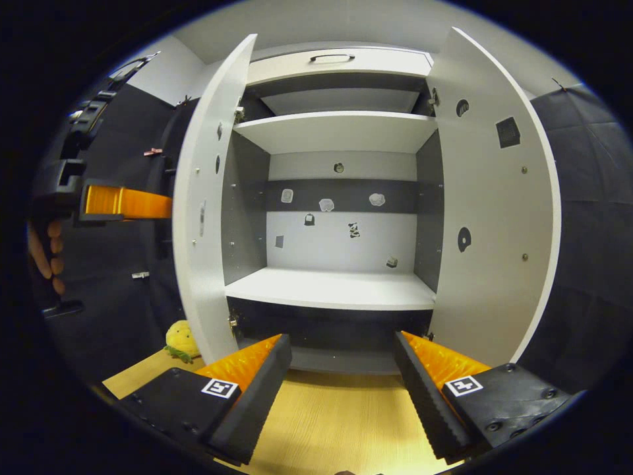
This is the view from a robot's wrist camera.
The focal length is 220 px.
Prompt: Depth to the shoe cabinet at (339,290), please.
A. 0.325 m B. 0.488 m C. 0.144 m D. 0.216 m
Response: B

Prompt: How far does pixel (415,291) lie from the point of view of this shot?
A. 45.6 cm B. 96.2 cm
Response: A

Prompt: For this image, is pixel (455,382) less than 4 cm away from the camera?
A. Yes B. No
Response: B

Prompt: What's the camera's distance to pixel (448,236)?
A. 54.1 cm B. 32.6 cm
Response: B

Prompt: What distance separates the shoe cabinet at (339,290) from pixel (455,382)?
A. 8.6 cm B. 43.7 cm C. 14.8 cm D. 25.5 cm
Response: B

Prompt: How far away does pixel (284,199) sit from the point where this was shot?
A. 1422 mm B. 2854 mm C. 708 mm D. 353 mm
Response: C

